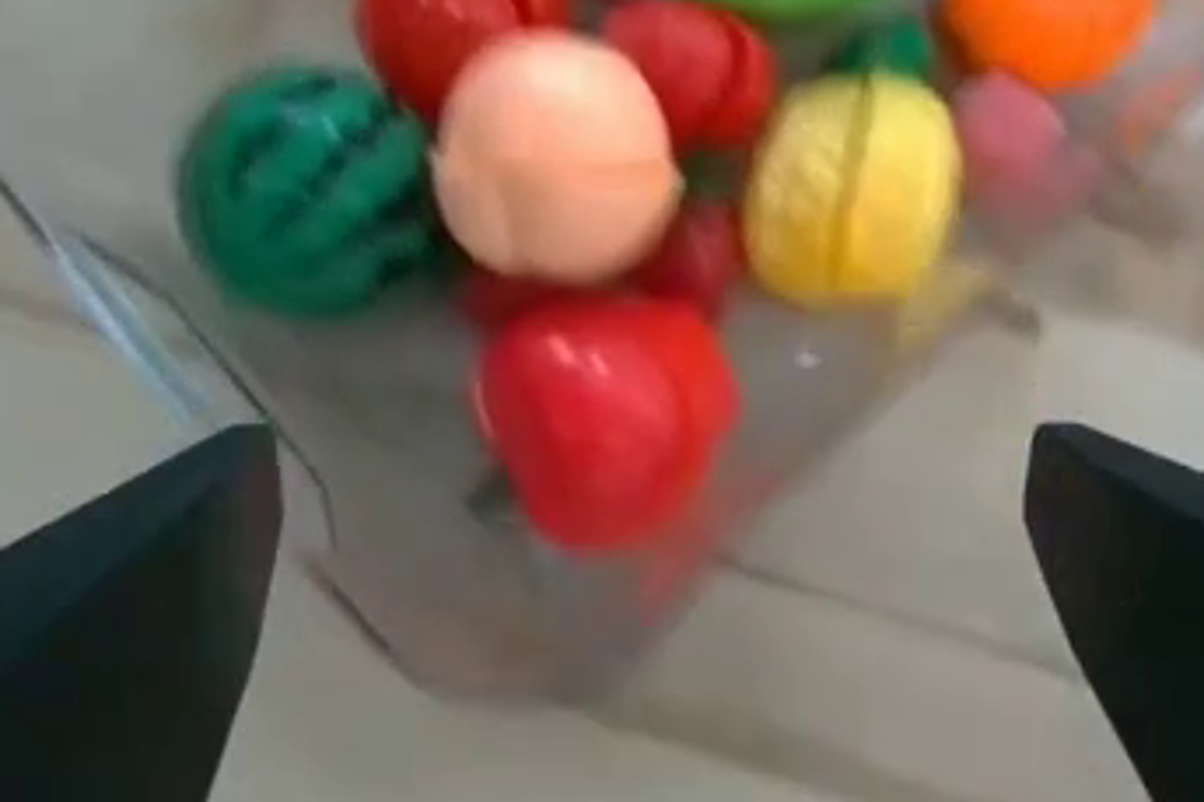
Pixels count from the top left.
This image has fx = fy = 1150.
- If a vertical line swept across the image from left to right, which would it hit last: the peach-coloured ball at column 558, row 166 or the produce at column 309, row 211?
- the peach-coloured ball
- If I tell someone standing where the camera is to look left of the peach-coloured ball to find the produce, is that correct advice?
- yes
